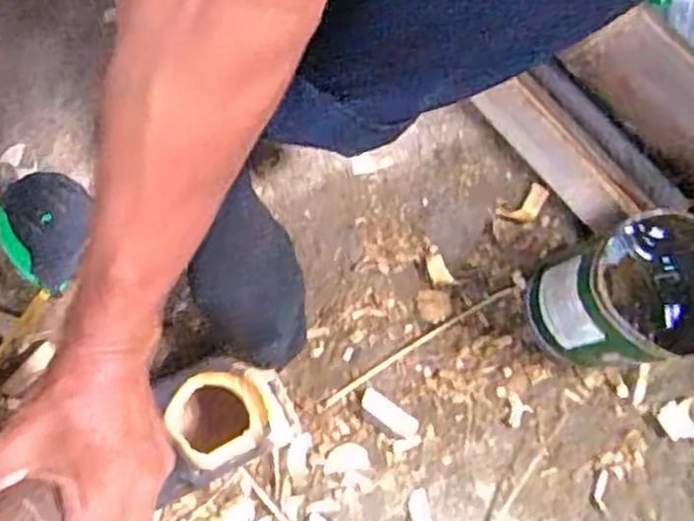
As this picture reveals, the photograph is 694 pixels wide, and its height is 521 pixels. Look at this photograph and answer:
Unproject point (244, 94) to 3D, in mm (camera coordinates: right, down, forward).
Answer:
(-48, -77, 334)

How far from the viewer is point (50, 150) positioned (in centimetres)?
57.3

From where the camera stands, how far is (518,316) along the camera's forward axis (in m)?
0.627

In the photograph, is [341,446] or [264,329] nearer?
[264,329]

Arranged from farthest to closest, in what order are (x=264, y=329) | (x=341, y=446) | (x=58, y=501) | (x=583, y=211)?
(x=583, y=211)
(x=341, y=446)
(x=264, y=329)
(x=58, y=501)

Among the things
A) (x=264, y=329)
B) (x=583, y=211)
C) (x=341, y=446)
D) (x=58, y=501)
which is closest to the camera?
(x=58, y=501)

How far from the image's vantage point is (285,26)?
1.037ft

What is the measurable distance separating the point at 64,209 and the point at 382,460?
0.311 metres

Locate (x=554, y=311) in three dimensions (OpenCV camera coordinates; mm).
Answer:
(153, 38, 583)

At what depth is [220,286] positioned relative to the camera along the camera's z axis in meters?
0.524

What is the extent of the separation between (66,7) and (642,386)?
0.567m

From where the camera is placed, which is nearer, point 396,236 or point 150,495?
point 150,495

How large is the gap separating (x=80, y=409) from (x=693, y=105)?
21.12 inches

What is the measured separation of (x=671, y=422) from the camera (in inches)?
24.75

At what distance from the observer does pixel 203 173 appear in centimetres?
36.0

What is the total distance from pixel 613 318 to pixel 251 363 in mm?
247

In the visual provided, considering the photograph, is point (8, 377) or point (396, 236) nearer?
point (8, 377)

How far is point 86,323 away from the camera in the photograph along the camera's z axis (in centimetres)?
38.5

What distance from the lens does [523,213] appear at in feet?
2.122

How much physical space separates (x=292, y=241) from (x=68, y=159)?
0.195 metres

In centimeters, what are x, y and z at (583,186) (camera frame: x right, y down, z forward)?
(18.7, -6.0, 62.5)

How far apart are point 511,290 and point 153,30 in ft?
1.322

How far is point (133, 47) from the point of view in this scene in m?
0.325
